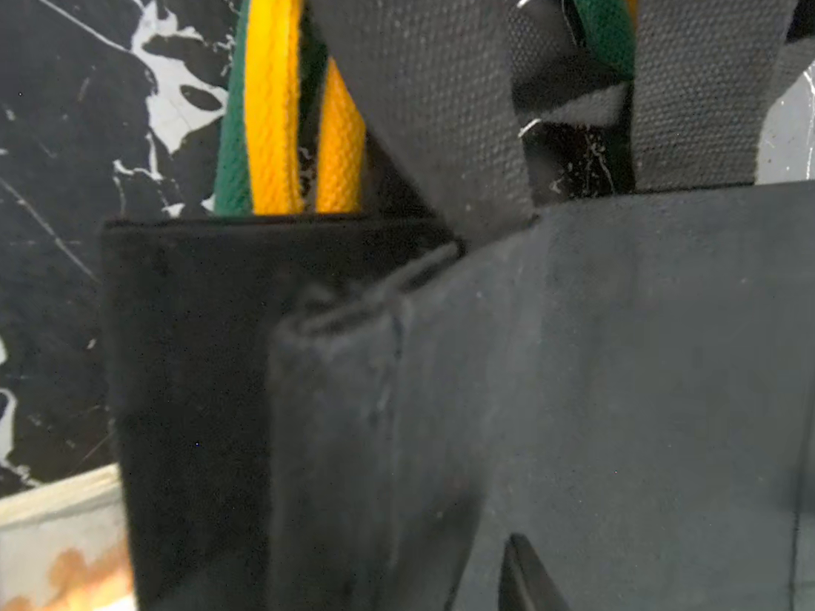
(1) how far forward along the gripper's axis is the yellow strap at pixel (279, 75) relative to the finger tips
Answer in mm. No need to be exact. Digits only.
Solution: 53
(2) sideways move needed to align with the yellow strap at pixel (279, 75)? Answer in mm. No need to be exact. Digits only. Count right as positive.
Solution: -33
(3) Gripper needs to face the green strap at pixel (230, 183). What's the shift across and up/down? Answer in mm. No need to be exact. Digits only. Count right and down as positive.
Solution: -47, -54
(4) Based on the wrist camera, what up or down move of the end effector aligns it with the yellow strap at pixel (279, 75)? Answer in mm. No need to be exact. Digits only. Use signs: + is down.
Solution: -77
